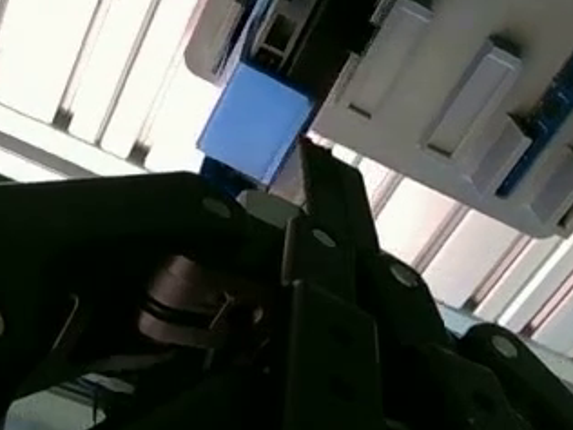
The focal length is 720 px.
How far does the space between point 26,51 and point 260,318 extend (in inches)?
10.59

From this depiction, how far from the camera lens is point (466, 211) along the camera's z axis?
0.372 meters

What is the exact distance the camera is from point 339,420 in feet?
0.256

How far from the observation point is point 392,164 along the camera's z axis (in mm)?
349

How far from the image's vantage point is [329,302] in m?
0.099

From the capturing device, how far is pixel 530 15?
1.038ft

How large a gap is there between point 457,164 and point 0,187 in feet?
0.911

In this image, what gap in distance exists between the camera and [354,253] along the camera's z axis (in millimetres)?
129

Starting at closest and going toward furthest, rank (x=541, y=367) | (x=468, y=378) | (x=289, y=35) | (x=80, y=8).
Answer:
(x=468, y=378)
(x=541, y=367)
(x=289, y=35)
(x=80, y=8)

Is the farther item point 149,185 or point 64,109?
point 64,109

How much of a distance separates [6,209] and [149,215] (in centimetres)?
2.1

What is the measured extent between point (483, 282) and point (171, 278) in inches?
12.35

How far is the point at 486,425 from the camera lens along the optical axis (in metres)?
0.088

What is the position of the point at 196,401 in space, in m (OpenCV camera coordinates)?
(-0.010, 0.022, 0.082)

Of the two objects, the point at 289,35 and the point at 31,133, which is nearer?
the point at 289,35

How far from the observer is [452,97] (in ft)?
1.081

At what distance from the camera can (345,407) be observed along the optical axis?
8.0cm

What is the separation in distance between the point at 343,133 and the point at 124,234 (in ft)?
0.826

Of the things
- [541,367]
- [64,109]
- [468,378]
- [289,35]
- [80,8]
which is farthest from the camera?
[64,109]

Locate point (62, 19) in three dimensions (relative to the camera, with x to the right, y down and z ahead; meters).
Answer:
(-0.101, -0.088, 0.325)

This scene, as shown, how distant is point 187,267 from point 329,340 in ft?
0.087

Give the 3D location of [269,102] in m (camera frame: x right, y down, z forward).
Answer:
(-0.004, -0.027, 0.178)

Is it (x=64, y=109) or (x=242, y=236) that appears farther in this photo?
(x=64, y=109)
